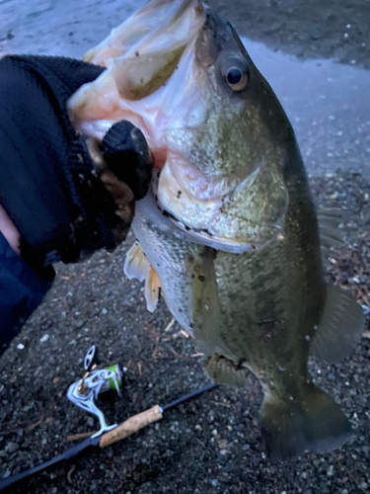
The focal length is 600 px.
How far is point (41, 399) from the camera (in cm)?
92.6
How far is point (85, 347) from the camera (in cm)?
98.8
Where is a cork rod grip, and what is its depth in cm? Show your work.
Location: (131, 426)
Opposite edges: (99, 445), (161, 409)
Apparent size = √((161 − 99)² + (445 − 409)²) = 72 px
Physical size ≈ 10.0 cm
Distance from the camera = focal length × physical size / apparent size = 600 × 10.0 / 72 = 83.3 cm
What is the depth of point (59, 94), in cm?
52.1
